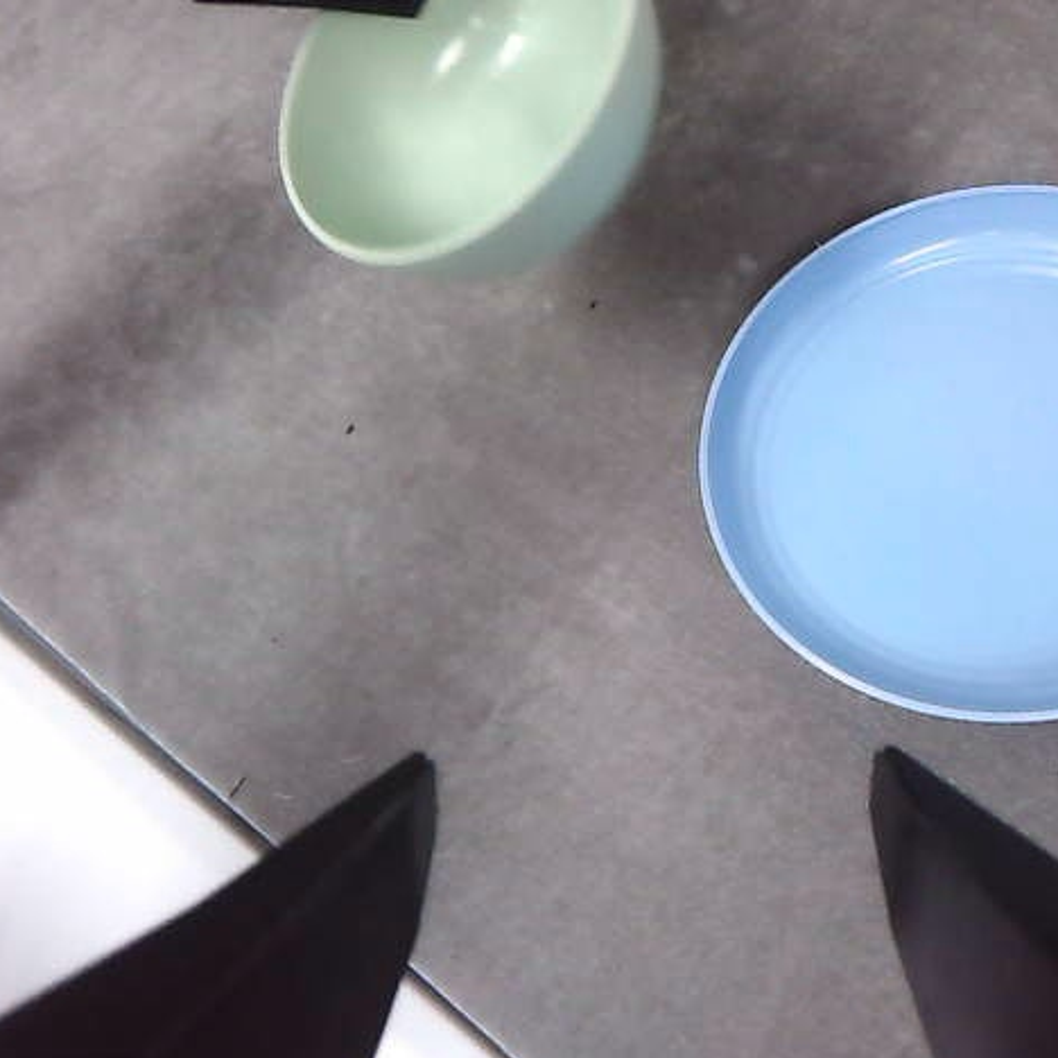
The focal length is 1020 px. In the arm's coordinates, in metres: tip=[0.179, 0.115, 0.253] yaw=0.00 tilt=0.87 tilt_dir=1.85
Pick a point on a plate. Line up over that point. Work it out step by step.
Plate: at (1013, 451)
Going straight down, the gripper lands at: (875, 943)
Error right in the picture ≈ 0.064 m
Error up in the picture ≈ 0.162 m
Picture right, in the arm's axes = (cos(yaw), sin(yaw)) = (cos(0.00), sin(0.00)) = (1.000, 0.000)
Picture up, in the arm's axes = (-sin(yaw), cos(yaw)) = (0.000, 1.000)
Move = error right × picture right + error up × picture up = 0.064 × (1.000, 0.000) + 0.162 × (0.000, 1.000) = (0.064, 0.162) m
Target = tip + move = (0.179, 0.115) + (0.064, 0.162) = (0.243, 0.277) m
Length of the move = √(0.064² + 0.162²) = 0.174 m
Lined up to begin with (within 0.02 m)? 0.174 ≥ 0.02, so no
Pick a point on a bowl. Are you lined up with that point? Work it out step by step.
Bowl: at (473, 136)
Going straight down, the gripper lands at: (875, 943)
Error right in the picture ≈ -0.111 m
Error up in the picture ≈ 0.272 m
Picture right, in the arm's axes = (cos(yaw), sin(yaw)) = (cos(0.00), sin(0.00)) = (1.000, 0.000)
Picture up, in the arm's axes = (-sin(yaw), cos(yaw)) = (0.000, 1.000)
Move = error right × picture right + error up × picture up = -0.111 × (1.000, 0.000) + 0.272 × (0.000, 1.000) = (-0.111, 0.272) m
Target = tip + move = (0.179, 0.115) + (-0.111, 0.272) = (0.068, 0.387) m
Length of the move = √((-0.111)² + 0.272²) = 0.294 m
Lined up (within 0.02 m)? 0.294 ≥ 0.02, so no
